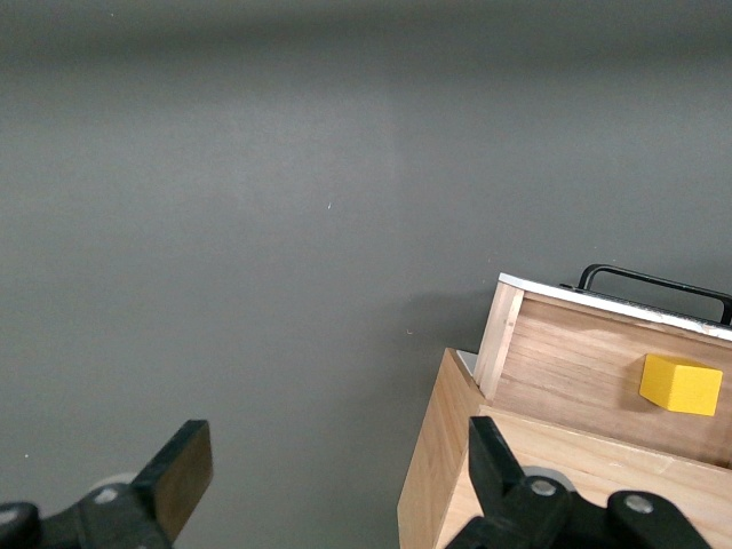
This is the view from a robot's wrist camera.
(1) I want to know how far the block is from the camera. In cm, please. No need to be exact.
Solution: Around 45 cm
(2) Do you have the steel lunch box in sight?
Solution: No
